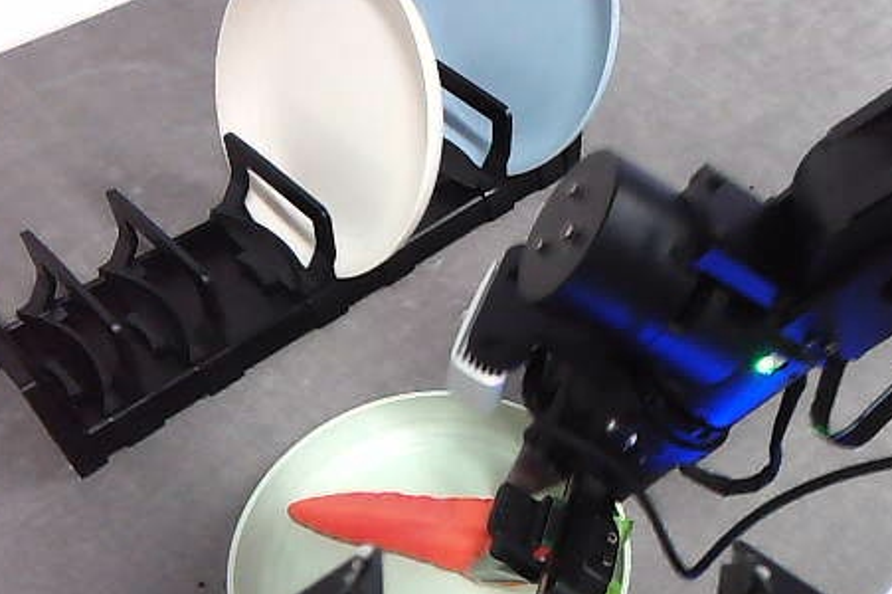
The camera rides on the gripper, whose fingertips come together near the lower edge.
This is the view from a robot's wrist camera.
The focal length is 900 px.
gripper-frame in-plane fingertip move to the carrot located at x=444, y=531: Left by 6 centimetres, down by 16 centimetres.
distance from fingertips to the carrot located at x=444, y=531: 34 centimetres.
